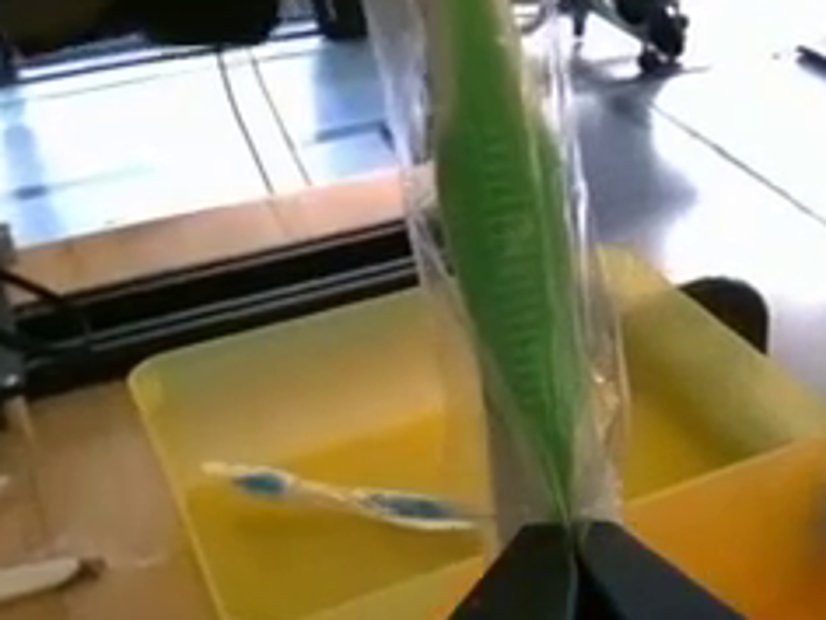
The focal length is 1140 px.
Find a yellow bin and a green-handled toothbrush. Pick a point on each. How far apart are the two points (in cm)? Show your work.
Yellow bin: at (327, 397), depth ≈ 55.1 cm
Green-handled toothbrush: at (498, 173), depth ≈ 10.4 cm
Gap across the image ≈ 8.2 cm
Depth gap = 55.1 - 10.4 = 44.7 cm
Distance = √(gap across the image² + depth gap²) = √(8.2² + 44.7²) = 45.4 cm
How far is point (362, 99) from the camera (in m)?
3.264
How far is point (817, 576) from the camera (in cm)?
46.6
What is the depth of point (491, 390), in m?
0.106
